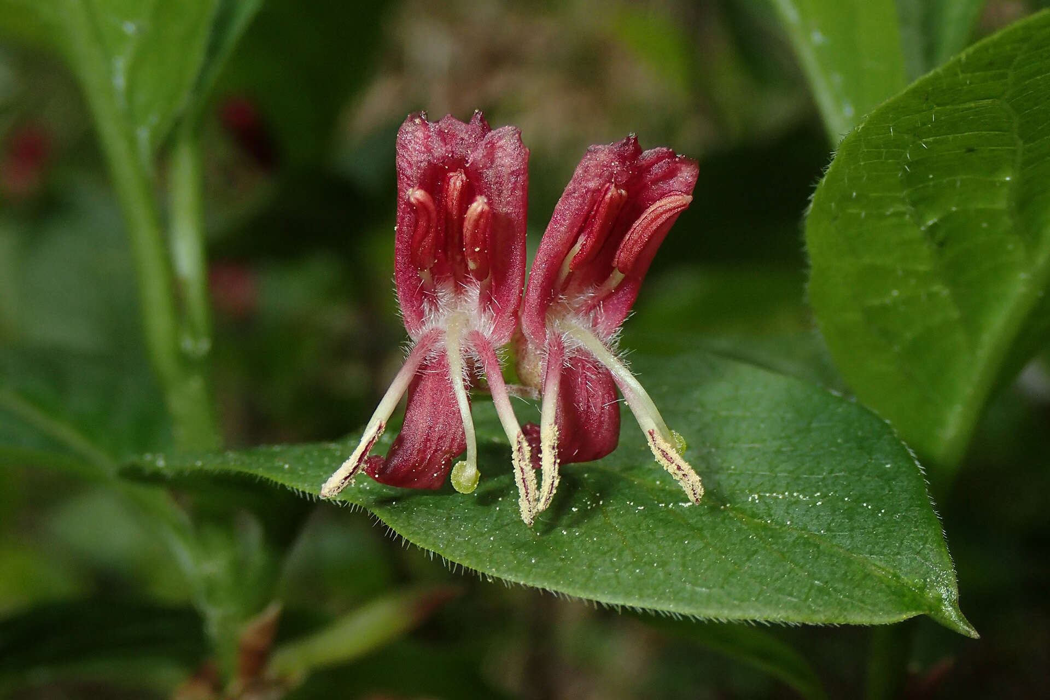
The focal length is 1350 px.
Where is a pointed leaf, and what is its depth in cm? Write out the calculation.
Position in the image: (664, 549)
Edge pixels: (134, 473), (934, 524)
Size in pixels = sqrt((934 - 134)^2 + (524 - 473)^2) = 802 px
Real size ≈ 2.3 cm
Depth = focal length * real size / size in pixels = 1350 * 2.3 / 802 = 3.9 cm
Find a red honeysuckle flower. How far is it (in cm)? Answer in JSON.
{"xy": [453, 304], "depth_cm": 4.4}
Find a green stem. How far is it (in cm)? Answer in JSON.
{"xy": [189, 241], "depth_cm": 5.6}
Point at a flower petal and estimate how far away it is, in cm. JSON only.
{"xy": [450, 196], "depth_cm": 4.1}
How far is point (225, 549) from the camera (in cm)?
5.5
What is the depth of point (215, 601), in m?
0.055
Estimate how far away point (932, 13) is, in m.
0.052
